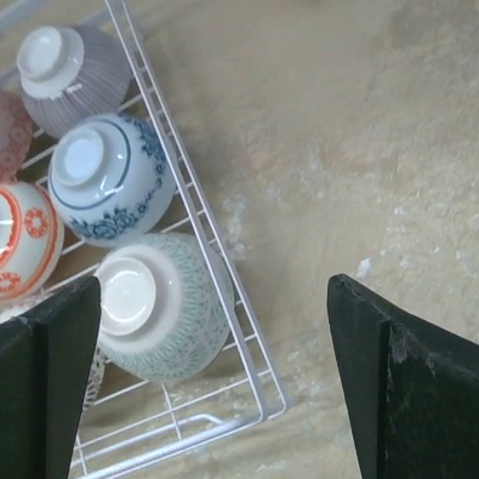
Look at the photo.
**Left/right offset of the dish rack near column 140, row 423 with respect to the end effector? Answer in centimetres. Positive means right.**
-6.4

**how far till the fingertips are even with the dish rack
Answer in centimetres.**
4.6

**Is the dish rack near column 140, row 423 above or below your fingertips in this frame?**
below

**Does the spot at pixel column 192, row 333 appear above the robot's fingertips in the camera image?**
no

